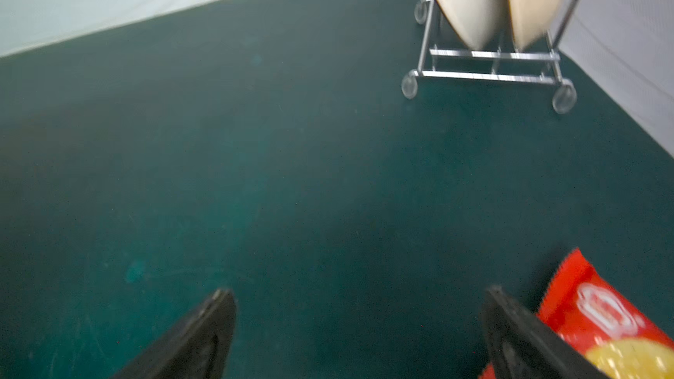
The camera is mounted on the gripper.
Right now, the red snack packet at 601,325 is 5 inches from the gripper tips.
